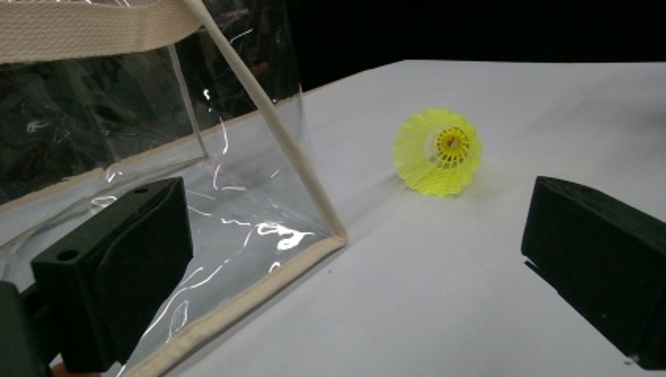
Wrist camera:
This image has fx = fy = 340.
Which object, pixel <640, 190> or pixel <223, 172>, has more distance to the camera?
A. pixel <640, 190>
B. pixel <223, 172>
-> B
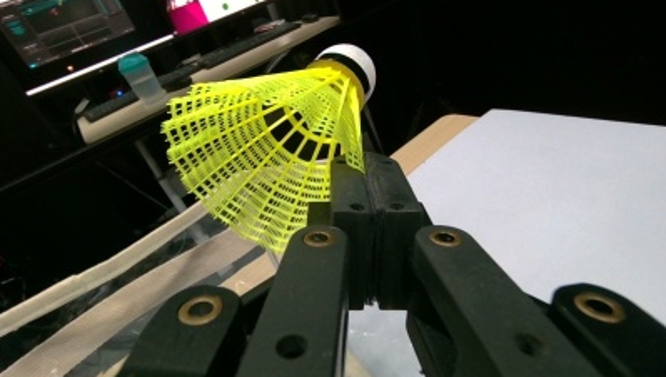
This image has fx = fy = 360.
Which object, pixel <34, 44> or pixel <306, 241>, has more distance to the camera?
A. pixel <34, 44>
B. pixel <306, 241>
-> A
